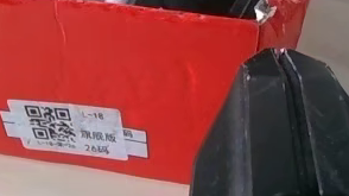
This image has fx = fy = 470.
What's the depth to the white barcode label seen at (76, 129)?
17.8cm
I'd like the real length of the white barcode label seen at (76, 129), please.
5.8cm
